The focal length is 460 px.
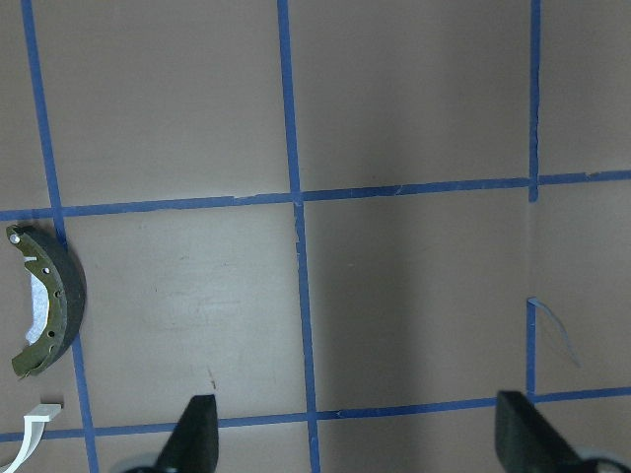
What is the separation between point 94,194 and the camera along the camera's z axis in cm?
45.1

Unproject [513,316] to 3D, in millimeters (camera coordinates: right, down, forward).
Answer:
(206, 86, 486)

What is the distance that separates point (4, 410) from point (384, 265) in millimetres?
431

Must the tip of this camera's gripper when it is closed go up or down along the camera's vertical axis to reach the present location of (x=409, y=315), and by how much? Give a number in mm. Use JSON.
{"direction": "down", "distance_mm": 26}

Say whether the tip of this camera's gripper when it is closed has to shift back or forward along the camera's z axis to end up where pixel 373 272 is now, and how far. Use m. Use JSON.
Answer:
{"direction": "forward", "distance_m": 0.313}

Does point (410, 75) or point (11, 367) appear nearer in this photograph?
point (410, 75)

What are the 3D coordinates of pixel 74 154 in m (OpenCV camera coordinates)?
(-0.240, -0.080, 0.445)

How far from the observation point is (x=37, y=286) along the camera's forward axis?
1.474ft

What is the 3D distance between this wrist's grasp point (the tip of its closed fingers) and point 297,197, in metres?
0.316

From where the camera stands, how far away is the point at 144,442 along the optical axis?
49.3 centimetres

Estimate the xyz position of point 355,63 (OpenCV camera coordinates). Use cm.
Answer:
(3.4, -16.7, 44.1)

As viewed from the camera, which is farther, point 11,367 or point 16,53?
point 11,367

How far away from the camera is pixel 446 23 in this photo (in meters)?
0.438

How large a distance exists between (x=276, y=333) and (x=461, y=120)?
288 millimetres

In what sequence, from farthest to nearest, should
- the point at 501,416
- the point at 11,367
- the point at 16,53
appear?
the point at 11,367, the point at 16,53, the point at 501,416

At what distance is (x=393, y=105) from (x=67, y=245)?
0.354m

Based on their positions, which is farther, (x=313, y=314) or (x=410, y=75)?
(x=313, y=314)

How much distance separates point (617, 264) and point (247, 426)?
1.415 feet

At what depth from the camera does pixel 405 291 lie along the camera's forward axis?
0.477 m

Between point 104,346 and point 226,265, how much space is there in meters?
0.155

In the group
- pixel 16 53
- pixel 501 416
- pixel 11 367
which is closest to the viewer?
pixel 501 416

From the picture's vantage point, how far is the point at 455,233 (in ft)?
1.540

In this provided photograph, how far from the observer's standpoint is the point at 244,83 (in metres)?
0.440

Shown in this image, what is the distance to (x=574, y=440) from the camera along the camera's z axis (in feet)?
1.677

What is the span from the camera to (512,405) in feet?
0.439

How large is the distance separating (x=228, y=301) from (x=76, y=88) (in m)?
0.253

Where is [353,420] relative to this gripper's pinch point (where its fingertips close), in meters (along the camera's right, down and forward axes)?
(0.025, 0.143, 0.337)
